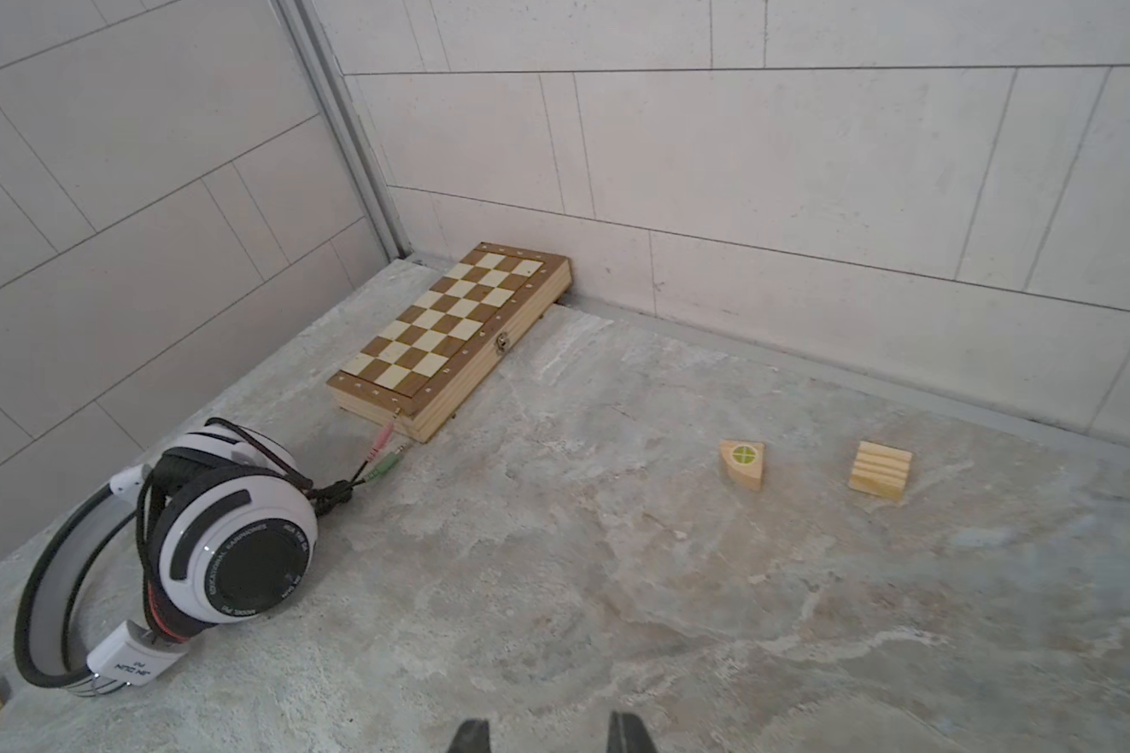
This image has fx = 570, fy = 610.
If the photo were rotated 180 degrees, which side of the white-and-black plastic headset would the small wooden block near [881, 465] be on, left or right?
left
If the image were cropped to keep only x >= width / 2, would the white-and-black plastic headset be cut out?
yes
